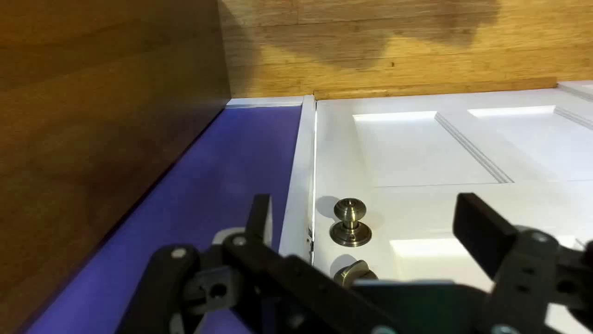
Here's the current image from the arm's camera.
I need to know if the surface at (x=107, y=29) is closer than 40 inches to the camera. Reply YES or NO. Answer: YES
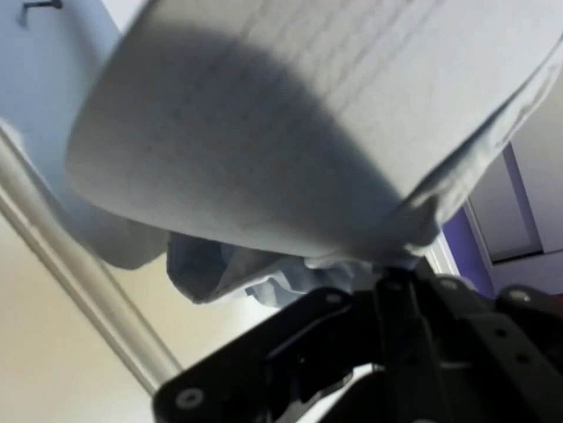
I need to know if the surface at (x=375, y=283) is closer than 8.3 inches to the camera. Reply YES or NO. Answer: YES
